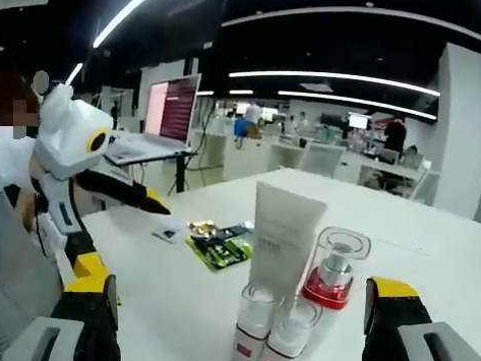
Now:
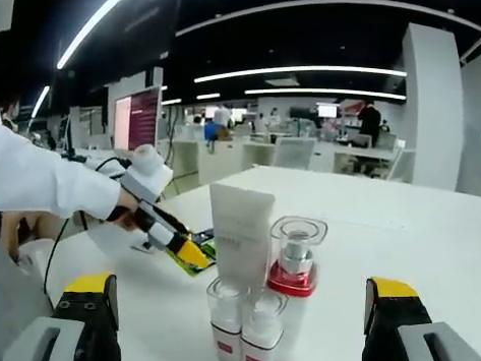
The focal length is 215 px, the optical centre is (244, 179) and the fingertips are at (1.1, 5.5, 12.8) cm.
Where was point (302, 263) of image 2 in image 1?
[341, 276]
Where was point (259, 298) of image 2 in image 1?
[293, 305]
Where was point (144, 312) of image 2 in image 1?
[157, 302]
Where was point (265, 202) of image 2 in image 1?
[315, 210]
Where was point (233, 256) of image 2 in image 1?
[270, 260]
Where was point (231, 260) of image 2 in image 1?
[267, 264]
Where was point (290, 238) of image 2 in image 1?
[334, 249]
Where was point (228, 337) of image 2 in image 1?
[251, 341]
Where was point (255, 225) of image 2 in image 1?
[300, 231]
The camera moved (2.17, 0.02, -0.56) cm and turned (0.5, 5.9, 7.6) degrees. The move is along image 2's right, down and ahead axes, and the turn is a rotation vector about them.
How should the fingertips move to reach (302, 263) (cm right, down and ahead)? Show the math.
Match in image 1: (341, 276)
Lens distortion: too large to triangulate
Depth ~ 13.9 cm
Right of the camera ~ 4.1 cm
Down from the camera ~ 5.9 cm
Offset = (right, down, depth) - fingertips = (4.1, 5.9, 13.9) - (1.1, 5.5, 12.8) = (3.0, 0.4, 1.1) cm
Would closing now pinch that exact spot? maybe
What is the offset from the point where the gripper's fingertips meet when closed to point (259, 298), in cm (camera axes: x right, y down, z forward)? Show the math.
Match in image 1: (293, 305)
Lens distortion: too large to triangulate
Depth ~ 13.6 cm
Right of the camera ~ 1.1 cm
Down from the camera ~ 8.4 cm
Offset = (right, down, depth) - fingertips = (1.1, 8.4, 13.6) - (1.1, 5.5, 12.8) = (0.0, 2.9, 0.8) cm
Would closing now pinch that exact spot? no
